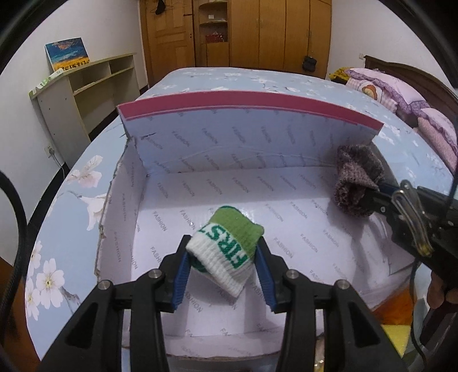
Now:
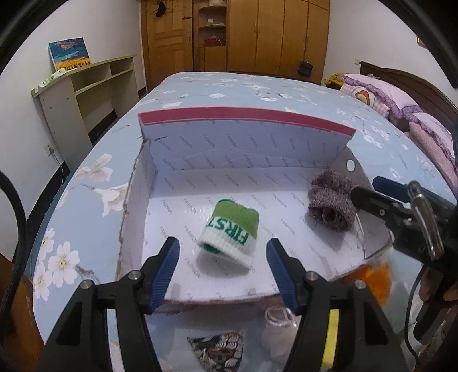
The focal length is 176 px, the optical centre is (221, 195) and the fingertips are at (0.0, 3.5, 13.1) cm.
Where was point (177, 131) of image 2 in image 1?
[168, 125]
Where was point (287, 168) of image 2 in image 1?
[306, 168]
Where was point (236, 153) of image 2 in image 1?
[245, 151]
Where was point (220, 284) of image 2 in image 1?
[225, 319]
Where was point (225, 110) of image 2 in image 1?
[230, 96]
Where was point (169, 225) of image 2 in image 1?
[161, 245]
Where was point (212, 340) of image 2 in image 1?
out of view
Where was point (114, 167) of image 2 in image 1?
[103, 171]
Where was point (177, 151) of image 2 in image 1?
[170, 150]
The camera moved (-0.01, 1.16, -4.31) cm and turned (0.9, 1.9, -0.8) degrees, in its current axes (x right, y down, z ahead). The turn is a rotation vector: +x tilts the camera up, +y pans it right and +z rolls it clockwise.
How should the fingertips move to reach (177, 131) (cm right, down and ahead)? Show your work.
Match in image 1: (168, 125)
Lens distortion: small
Corrected for the turn = (168, 125) rotated by (-0.9, -1.9, 0.8) degrees = (163, 127)
Shift in x = 163 - 177 = -14 px
Pixels from centre = 163 - 221 = -58 px
Depth = (focal length × move right - pixels from centre × move ahead) / shift = (176 × (-0.01) - (-58) × (-4.31)) / (-14) = (-1.76 - 249.98) / (-14) = -251.74 / (-14) = 18.0 cm
Right of the camera ≈ -4.9 cm
Down from the camera ≈ -7.1 cm
From the fingertips = (right, down, depth) - fingertips = (-4.9, -7.1, 18.0) - (0.0, 3.5, 13.1) = (-4.9, -10.6, 4.9) cm
Would closing now pinch that exact spot? no
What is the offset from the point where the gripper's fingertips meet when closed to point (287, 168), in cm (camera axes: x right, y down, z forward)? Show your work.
Match in image 1: (306, 168)
Lens distortion: too large to triangulate
Depth by eye ≈ 24.4 cm
Right of the camera ≈ 9.7 cm
Down from the camera ≈ -4.0 cm
From the fingertips = (right, down, depth) - fingertips = (9.7, -4.0, 24.4) - (0.0, 3.5, 13.1) = (9.7, -7.5, 11.3) cm
Would closing now pinch that exact spot? no
